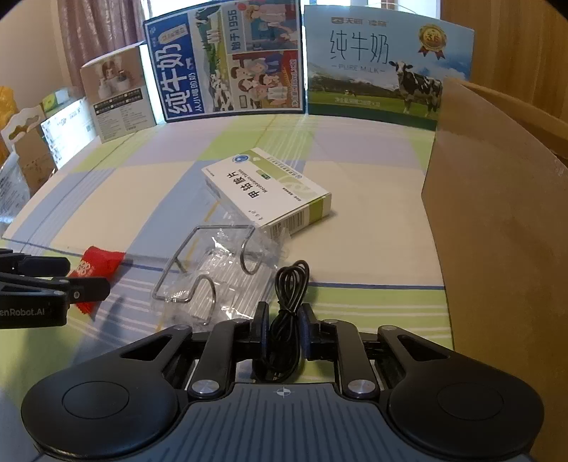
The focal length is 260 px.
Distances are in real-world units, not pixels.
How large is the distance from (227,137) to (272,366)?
344 millimetres

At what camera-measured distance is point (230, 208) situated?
0.230 m

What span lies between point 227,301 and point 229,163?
0.156 m

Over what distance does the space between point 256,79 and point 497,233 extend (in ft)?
1.388

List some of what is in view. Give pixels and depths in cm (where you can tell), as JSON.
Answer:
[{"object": "cardboard box", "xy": [497, 220], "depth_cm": 10.3}, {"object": "coiled black cable", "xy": [289, 295]}]

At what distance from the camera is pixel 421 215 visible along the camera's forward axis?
0.231m

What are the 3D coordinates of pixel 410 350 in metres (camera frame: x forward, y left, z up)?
(0.073, -0.042, -0.039)

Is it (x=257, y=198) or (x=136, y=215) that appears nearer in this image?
(x=257, y=198)

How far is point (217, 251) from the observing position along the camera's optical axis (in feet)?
0.608

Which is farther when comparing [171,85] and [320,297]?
[171,85]

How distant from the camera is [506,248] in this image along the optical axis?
0.305 ft

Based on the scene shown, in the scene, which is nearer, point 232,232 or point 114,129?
point 232,232

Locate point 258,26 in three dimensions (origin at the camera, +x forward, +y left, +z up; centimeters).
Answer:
(33.1, 4.0, 32.7)

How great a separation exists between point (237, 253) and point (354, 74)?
0.353 meters

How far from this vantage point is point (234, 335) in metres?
0.086

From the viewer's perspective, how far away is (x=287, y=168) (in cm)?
25.1

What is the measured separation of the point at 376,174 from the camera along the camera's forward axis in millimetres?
285

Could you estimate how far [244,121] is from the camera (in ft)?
1.397
